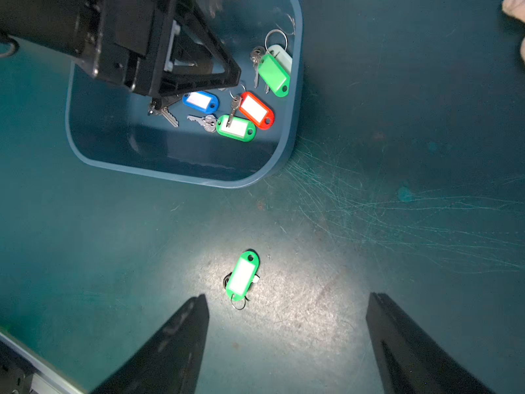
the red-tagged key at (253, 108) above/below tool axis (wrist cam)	up: 5.4 centimeters
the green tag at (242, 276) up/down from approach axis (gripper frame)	down: 9.3 centimeters
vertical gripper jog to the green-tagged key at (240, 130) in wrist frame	up: 3.4 centimeters
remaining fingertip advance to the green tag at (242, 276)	10.8 centimeters
